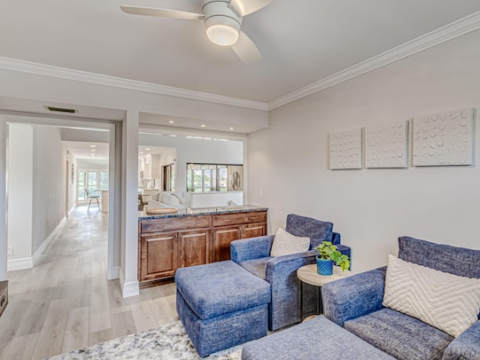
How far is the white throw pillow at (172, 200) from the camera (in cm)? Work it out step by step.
Edges: (162, 198), (180, 203)
Actual size ≈ 34.1 cm
Size in pixels = √((180 − 162)² + (203 − 198)²) = 19 px
Focal length ≈ 280 px
Distance from the camera = focal length × actual size ÷ size in pixels = 280 × 34.1 ÷ 19 = 502.5 cm
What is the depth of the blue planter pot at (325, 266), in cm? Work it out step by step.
Edges: (324, 259), (324, 276)
Actual size ≈ 13.9 cm
Size in pixels = 276 − 259 = 17 px
Distance from the camera = focal length × actual size ÷ size in pixels = 280 × 13.9 ÷ 17 = 228.9 cm
